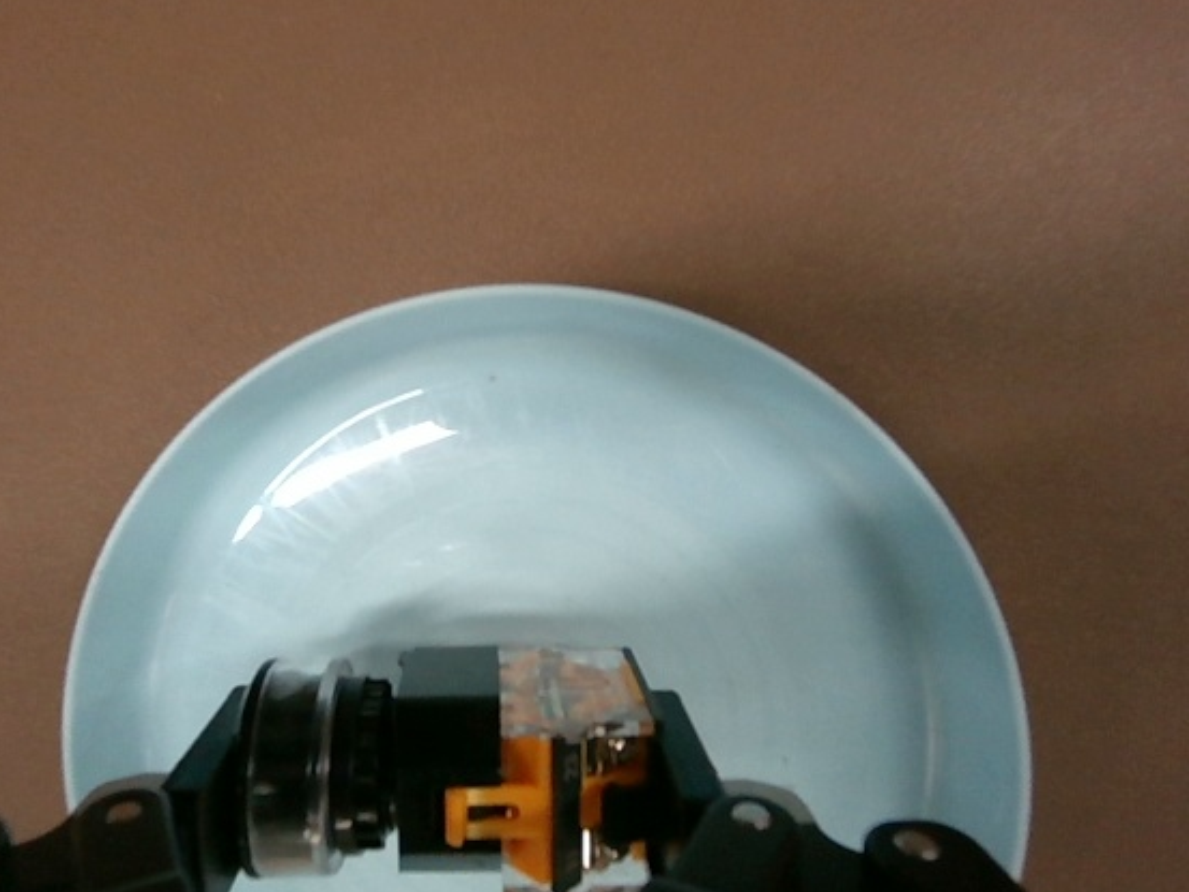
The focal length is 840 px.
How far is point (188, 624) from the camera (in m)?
0.178
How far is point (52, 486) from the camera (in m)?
0.190
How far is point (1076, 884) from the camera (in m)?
0.173
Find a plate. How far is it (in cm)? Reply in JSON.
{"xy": [474, 465], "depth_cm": 17.3}
